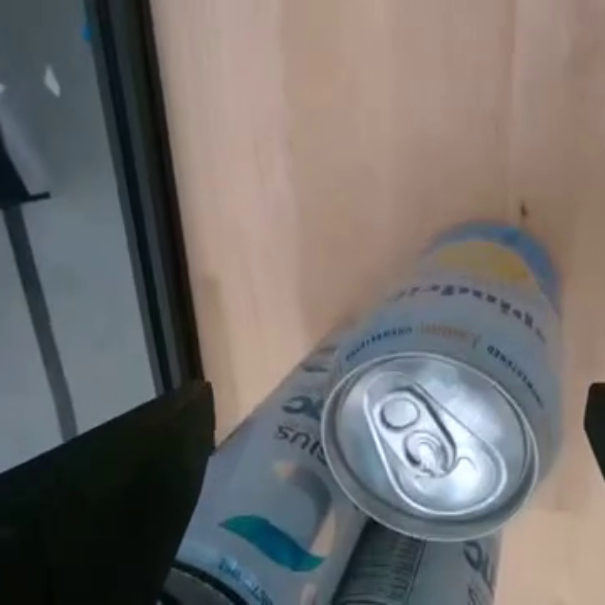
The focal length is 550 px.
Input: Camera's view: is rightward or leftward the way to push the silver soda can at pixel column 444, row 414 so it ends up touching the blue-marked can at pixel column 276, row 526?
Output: leftward
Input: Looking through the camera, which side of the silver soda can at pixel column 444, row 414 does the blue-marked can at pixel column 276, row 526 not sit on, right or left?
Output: right
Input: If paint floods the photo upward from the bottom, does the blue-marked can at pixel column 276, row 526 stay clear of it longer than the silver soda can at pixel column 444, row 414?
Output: no
